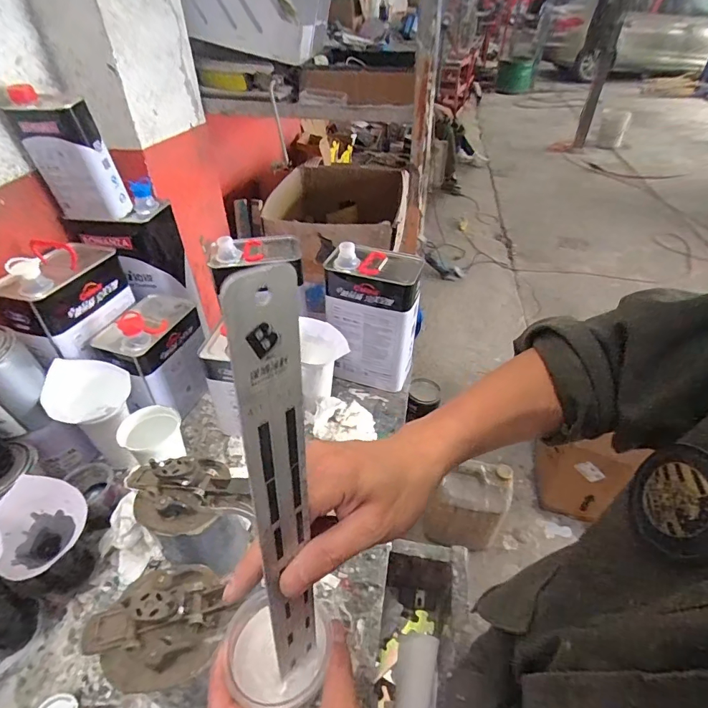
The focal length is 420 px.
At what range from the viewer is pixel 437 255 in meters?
2.74

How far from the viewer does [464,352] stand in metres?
2.21

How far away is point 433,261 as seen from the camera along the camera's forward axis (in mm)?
2691

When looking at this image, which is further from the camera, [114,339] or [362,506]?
[114,339]

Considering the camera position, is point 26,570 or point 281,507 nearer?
point 281,507

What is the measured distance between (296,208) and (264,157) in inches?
17.98

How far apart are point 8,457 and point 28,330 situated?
0.631 feet

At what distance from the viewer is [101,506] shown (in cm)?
63.7

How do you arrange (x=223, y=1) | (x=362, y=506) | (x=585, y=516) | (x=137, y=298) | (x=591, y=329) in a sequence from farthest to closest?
(x=585, y=516) → (x=223, y=1) → (x=137, y=298) → (x=591, y=329) → (x=362, y=506)

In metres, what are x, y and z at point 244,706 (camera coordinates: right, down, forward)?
(-0.071, 0.227, 0.274)

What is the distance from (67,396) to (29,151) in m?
0.40

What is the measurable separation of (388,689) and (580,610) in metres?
0.54

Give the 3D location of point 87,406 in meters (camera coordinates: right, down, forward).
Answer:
(-0.400, 0.079, 0.638)

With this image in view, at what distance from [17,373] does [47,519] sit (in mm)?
207

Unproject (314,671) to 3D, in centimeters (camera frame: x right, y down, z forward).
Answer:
(-2.8, 22.5, 30.1)

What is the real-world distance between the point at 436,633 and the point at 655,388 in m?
0.62

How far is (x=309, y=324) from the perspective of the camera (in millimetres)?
789

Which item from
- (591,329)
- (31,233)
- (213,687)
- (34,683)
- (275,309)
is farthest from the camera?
(31,233)

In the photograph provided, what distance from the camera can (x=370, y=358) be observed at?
2.743ft

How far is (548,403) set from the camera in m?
0.35

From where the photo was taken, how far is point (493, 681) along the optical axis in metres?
0.40

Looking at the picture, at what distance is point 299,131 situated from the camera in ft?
6.64

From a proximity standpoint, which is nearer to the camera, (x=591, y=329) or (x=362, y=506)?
(x=362, y=506)
